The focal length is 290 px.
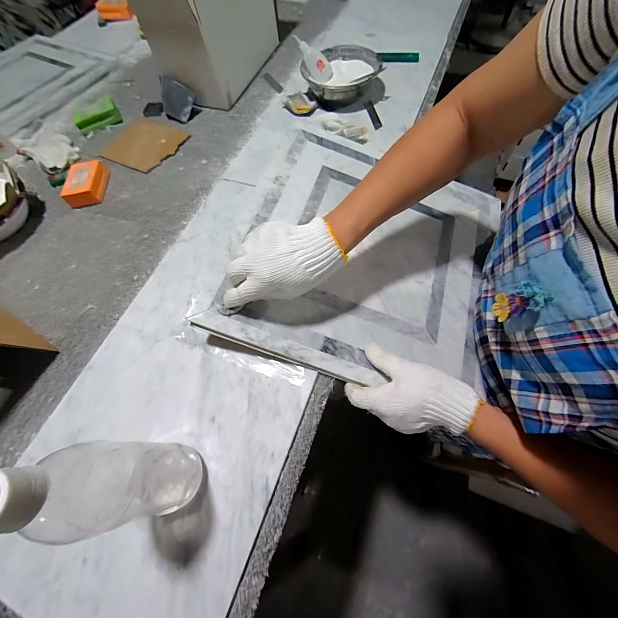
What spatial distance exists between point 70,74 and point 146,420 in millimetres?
1008

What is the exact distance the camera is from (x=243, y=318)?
1.196 ft

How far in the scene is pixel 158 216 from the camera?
535 millimetres

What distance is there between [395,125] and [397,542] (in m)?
1.184

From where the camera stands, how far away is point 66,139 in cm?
65.9

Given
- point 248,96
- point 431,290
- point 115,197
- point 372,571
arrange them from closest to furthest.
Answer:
point 431,290
point 115,197
point 248,96
point 372,571

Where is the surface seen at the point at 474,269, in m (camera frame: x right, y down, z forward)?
(0.263, -0.063, 0.457)

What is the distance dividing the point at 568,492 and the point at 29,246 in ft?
2.797

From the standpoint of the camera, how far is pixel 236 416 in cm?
35.3

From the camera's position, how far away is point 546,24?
212 millimetres

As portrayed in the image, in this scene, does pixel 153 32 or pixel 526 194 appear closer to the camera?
pixel 526 194

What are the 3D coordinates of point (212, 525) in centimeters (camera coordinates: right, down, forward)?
(-10.2, 22.9, 30.5)

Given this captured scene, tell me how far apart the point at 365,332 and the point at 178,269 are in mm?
308

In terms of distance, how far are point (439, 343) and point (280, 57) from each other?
0.859 metres

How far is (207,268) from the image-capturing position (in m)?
0.457

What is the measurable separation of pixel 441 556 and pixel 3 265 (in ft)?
4.482

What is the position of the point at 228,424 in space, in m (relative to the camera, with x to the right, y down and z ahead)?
(-0.098, 0.140, 0.349)

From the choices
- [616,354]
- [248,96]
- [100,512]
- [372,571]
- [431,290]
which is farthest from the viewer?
[372,571]

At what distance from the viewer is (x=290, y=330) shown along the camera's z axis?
0.368 metres

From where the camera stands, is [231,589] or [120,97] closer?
[231,589]

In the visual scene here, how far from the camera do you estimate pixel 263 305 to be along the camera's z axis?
0.370 metres

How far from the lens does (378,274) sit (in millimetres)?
423
